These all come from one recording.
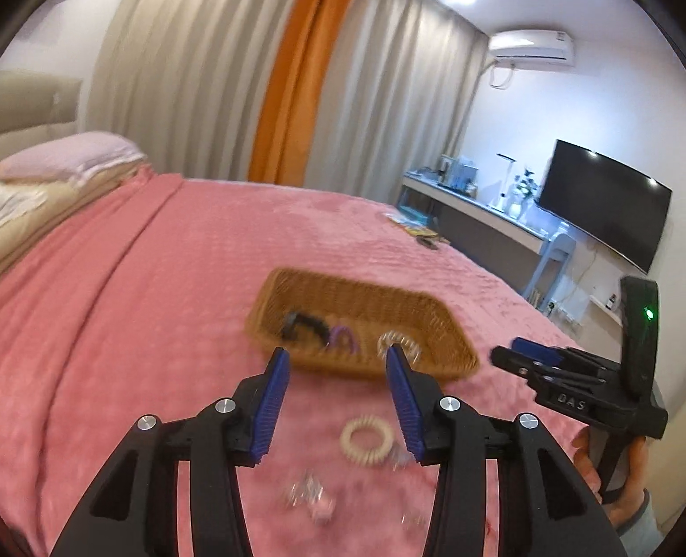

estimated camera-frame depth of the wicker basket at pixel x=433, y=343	1.3 feet.
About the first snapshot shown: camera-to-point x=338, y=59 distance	5.2 feet.
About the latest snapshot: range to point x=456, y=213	7.2 feet.
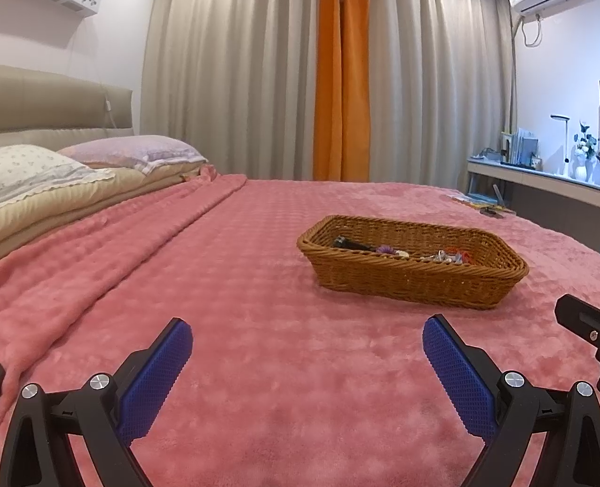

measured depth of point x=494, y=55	5.7 feet.
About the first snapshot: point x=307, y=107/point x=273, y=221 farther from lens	Point x=307, y=107.
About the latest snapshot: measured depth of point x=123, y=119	4.5 feet.
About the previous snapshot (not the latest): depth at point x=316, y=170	6.5 feet.
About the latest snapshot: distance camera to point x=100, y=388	0.2 feet.
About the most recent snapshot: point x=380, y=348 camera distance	0.8 feet.
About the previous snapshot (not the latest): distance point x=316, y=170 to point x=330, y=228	4.3 feet.
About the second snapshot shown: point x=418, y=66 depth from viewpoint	5.9 feet.
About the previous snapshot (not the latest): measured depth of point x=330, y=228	2.8 feet.
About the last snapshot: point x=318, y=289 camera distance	1.2 feet.
